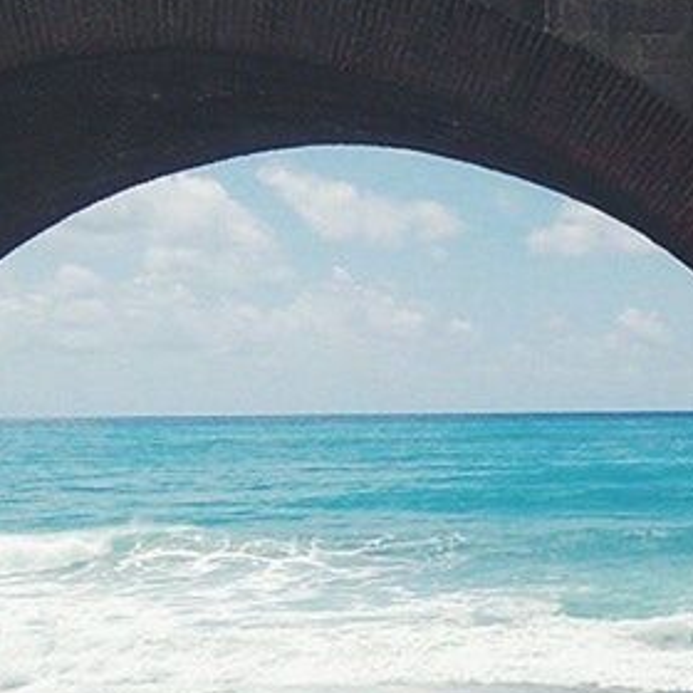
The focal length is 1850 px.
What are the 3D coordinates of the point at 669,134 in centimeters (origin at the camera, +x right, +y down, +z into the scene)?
(158, -104, 916)

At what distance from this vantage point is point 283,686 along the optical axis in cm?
2066

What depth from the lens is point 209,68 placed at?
32.1 feet

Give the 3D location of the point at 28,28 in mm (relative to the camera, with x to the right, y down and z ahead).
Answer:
(-1581, -1581, 9177)

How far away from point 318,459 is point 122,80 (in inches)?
2675

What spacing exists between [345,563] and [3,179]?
25.7m

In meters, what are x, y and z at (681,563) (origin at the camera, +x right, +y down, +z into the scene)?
(6.51, 4.21, 36.24)

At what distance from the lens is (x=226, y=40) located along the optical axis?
923 cm

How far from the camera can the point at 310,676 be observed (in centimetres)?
2120

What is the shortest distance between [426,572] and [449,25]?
1034 inches

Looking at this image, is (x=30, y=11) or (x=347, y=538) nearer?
(x=30, y=11)

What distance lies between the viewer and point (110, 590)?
104ft

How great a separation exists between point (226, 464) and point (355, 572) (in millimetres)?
41077

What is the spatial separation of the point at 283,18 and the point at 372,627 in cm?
1714

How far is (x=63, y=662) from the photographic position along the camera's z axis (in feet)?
74.0

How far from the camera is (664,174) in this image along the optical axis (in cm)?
916

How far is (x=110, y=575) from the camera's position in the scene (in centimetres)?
3445

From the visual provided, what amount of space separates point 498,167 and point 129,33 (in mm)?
3057

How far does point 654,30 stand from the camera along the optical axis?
9239 mm
